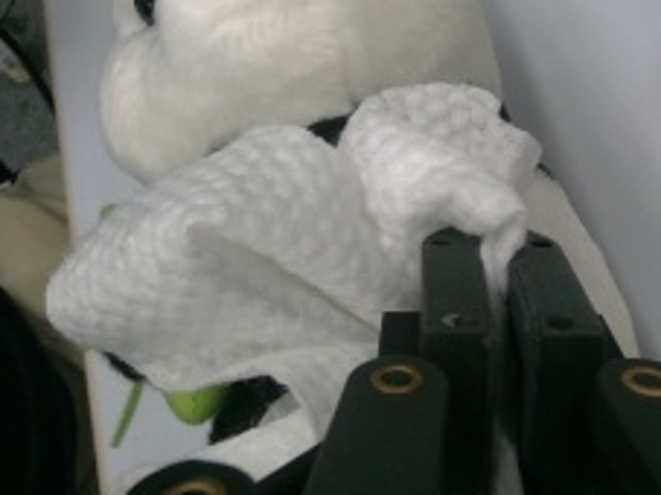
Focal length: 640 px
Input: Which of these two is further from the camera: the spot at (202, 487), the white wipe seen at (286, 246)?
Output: the white wipe seen at (286, 246)
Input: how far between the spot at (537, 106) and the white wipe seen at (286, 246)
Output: 8.4 inches
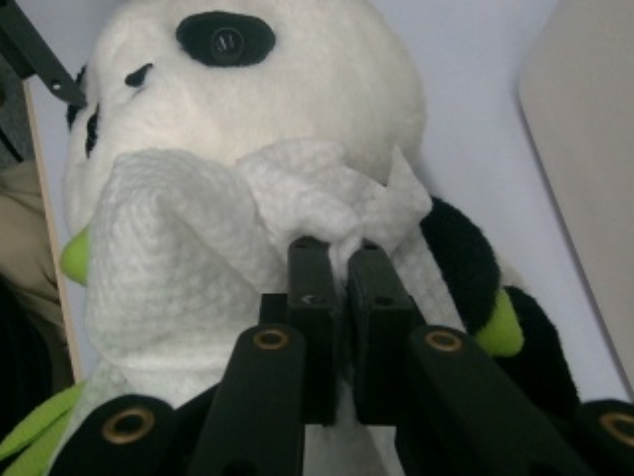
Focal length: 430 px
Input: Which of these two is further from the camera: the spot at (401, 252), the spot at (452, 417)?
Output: the spot at (401, 252)
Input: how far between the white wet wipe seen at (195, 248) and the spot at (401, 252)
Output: 2.5 inches
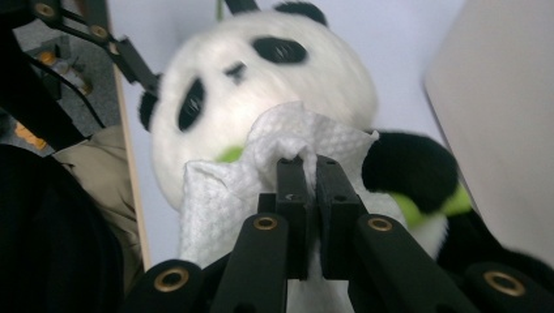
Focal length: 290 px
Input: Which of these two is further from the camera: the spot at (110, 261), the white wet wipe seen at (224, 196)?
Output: the spot at (110, 261)
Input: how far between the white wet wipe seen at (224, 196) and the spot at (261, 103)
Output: 1.7 inches
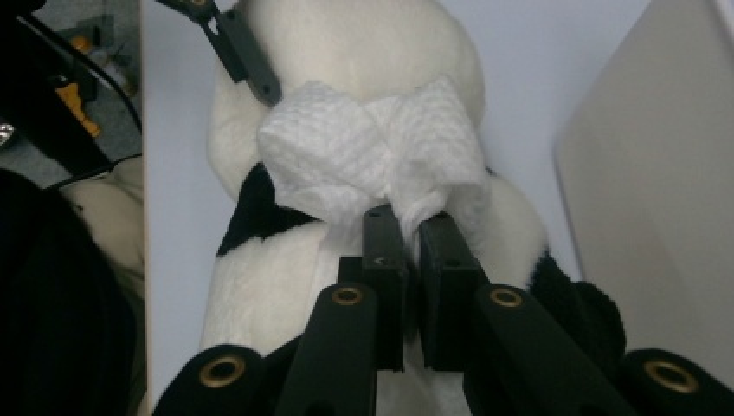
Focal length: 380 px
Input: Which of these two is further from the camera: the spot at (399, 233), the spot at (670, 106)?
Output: the spot at (670, 106)
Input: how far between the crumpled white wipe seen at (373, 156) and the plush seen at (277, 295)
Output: 1.9 inches
